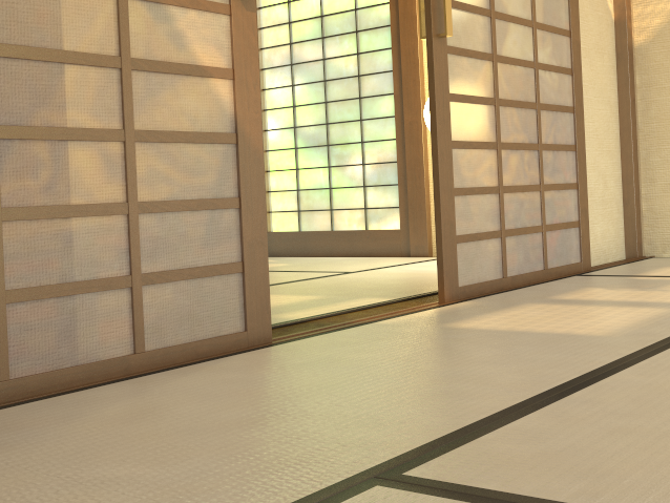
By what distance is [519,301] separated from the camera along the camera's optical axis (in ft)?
11.0

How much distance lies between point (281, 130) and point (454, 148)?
11.0 ft

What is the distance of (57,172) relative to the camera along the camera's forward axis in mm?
2168

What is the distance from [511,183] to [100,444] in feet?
8.45

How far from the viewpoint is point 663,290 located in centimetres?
346

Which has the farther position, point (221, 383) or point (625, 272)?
point (625, 272)

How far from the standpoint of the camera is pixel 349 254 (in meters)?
6.39

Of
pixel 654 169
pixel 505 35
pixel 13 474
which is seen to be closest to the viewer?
pixel 13 474

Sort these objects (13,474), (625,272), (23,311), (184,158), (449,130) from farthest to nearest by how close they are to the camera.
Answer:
(625,272)
(449,130)
(184,158)
(23,311)
(13,474)

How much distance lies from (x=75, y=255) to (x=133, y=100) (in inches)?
16.6

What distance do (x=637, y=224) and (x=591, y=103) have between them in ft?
2.48

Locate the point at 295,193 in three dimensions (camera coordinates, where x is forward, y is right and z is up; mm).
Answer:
(6692, -281, 417)

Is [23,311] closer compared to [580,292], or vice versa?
[23,311]

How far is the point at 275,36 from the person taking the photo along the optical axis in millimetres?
6698

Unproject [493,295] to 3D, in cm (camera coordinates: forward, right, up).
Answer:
(359, 61, -17)

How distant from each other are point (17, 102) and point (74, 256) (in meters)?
0.38

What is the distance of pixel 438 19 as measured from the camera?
3416 millimetres

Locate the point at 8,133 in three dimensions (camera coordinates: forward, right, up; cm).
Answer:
(206, -72, 26)

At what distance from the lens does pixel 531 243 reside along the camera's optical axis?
158 inches

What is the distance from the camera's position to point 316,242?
21.5ft

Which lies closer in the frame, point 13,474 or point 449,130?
point 13,474

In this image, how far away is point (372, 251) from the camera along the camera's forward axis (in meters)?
6.26

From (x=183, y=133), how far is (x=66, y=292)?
0.53 meters
